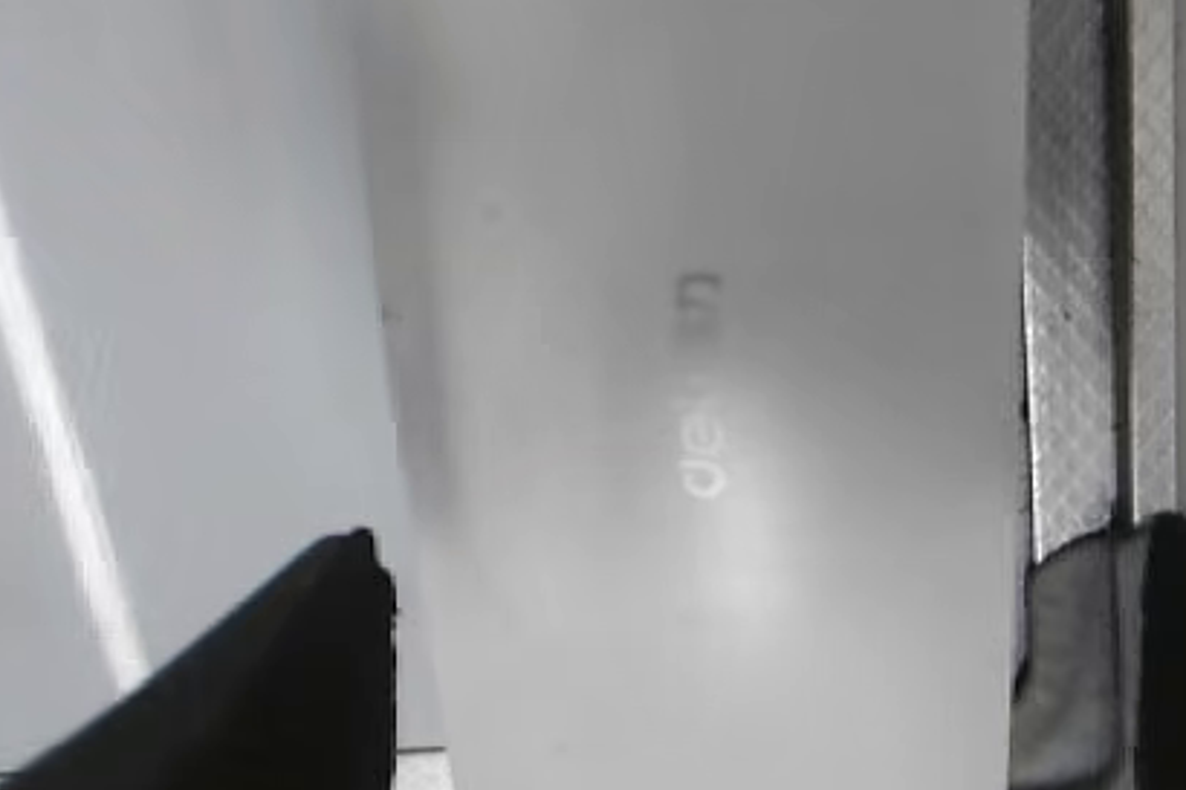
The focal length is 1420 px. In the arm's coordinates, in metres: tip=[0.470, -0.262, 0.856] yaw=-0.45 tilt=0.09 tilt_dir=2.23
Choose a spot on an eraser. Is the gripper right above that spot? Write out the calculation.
Eraser: pixel (681, 261)
Where the gripper would land: (772, 492)
Gap right in the image ≈ -0.009 m
Gap up in the image ≈ 0.023 m
Image right, in the arm's axes = (cos(yaw), sin(yaw)) = (cos(-0.45), sin(-0.45)) = (0.900, -0.435)
Image up, in the arm's axes = (-sin(yaw), cos(yaw)) = (0.435, 0.900)
Move = gap right · image right + gap up · image up = -0.009 · (0.900, -0.435) + 0.023 · (0.435, 0.900) = (0.002, 0.025) m
Goal = tip + move = (0.470, -0.262) + (0.002, 0.025) = (0.472, -0.237) m
Length of the move = √(0.002² + 0.025²) = 0.025 m
Lined up (within 0.02 m)? 0.025 ≥ 0.02, so no
